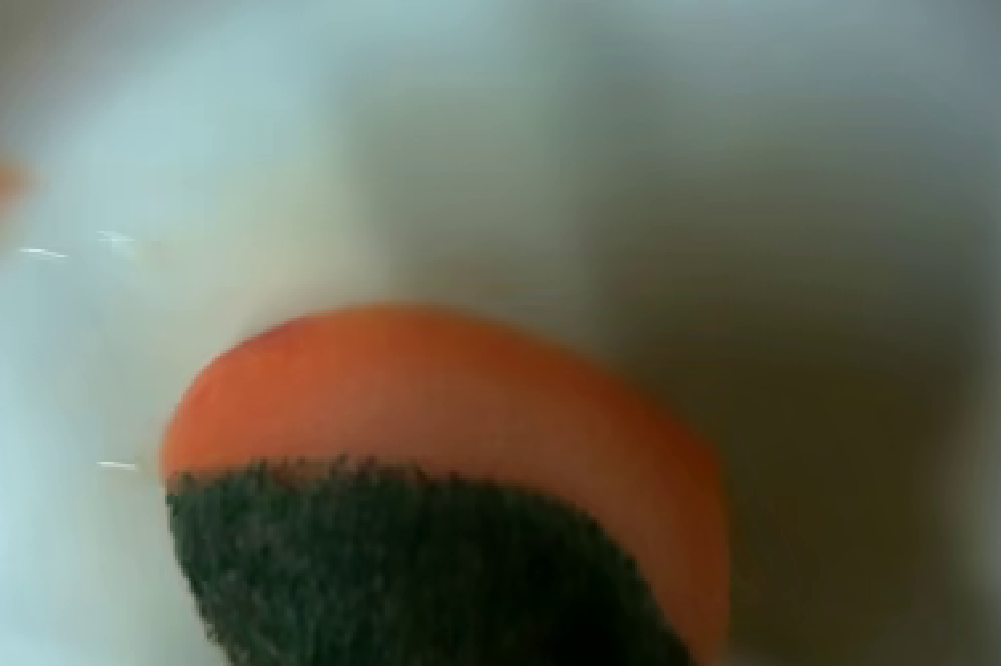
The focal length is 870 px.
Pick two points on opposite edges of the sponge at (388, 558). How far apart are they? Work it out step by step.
Real size ≈ 5.7 cm
Opposite edges: (208, 625), (699, 445)
Size in pixels = sqrt((699 - 208)^2 + (625 - 445)^2) = 523 px
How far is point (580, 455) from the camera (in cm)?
9.0
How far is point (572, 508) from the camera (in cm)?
8.8
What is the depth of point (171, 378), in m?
0.089
